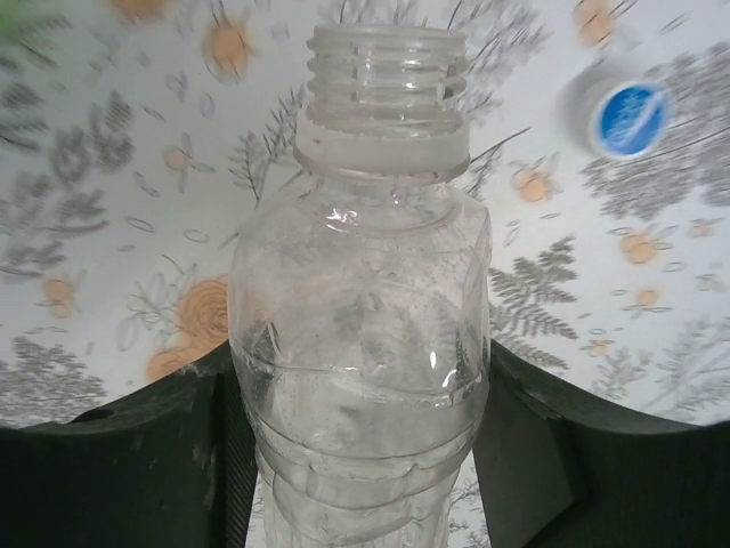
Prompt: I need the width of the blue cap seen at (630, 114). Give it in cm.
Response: 2.5cm

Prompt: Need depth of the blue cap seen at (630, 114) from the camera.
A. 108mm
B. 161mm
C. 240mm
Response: B.

